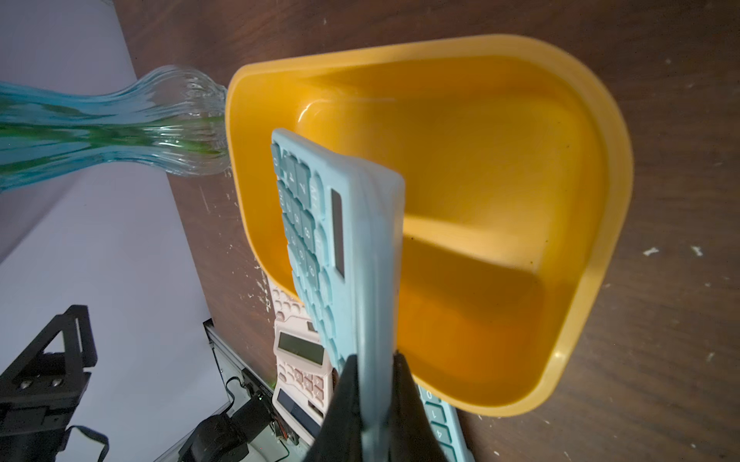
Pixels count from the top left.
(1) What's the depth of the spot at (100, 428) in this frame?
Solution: ~59.6 centimetres
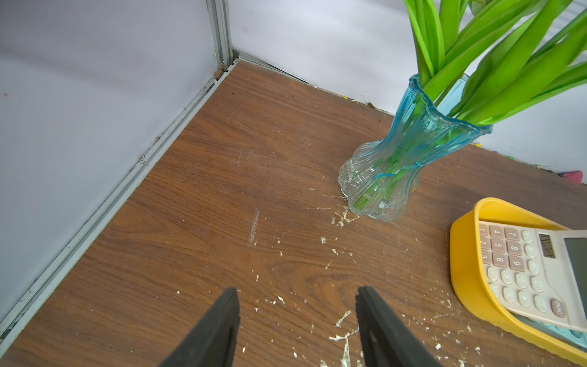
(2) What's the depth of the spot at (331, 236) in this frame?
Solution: ~31.2 centimetres
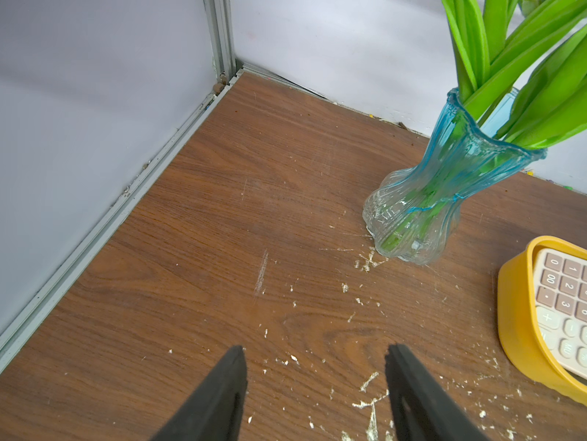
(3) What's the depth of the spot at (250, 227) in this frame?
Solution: ~33.2 centimetres
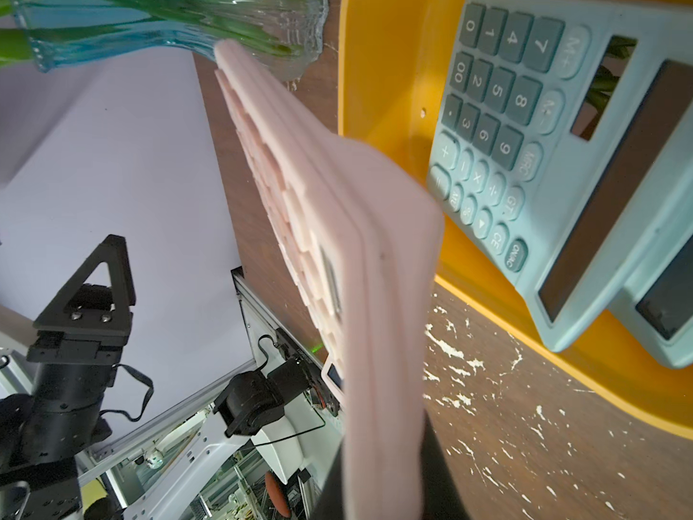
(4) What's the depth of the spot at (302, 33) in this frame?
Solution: ~27.1 centimetres
